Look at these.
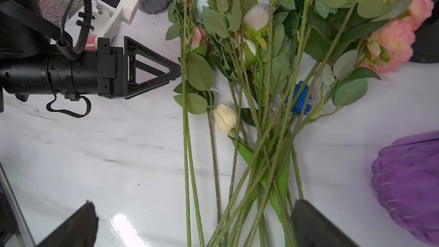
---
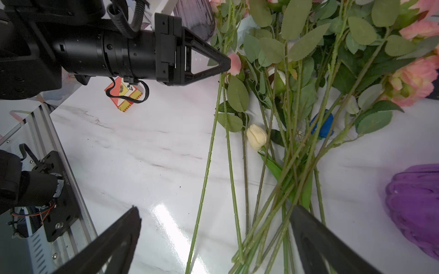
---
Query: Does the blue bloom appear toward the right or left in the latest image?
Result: right
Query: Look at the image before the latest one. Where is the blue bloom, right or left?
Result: right
